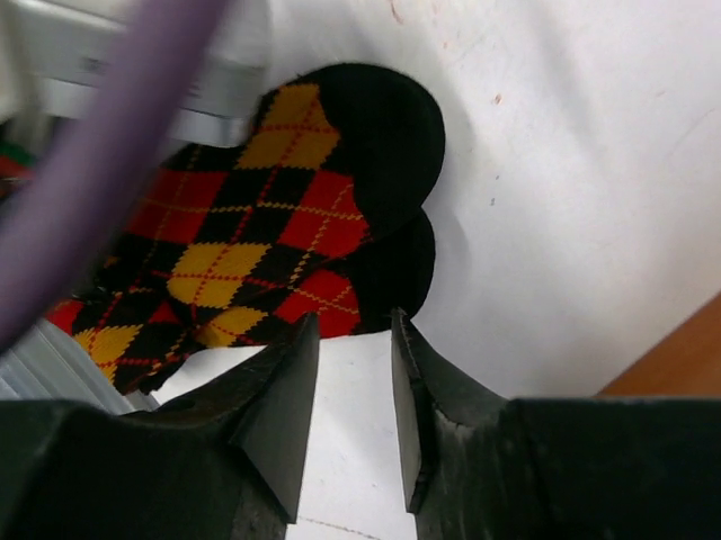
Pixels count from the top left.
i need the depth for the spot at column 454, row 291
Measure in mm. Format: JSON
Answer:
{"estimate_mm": 201}
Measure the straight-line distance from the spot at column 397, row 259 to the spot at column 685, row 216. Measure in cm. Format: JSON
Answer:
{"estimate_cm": 11.5}
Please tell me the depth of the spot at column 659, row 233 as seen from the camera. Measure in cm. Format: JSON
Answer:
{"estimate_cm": 17.7}
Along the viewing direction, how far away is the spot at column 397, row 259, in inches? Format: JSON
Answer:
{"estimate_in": 7.5}
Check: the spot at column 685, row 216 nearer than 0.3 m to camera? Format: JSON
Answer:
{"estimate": true}
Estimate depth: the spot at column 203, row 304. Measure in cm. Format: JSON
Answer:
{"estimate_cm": 20.3}
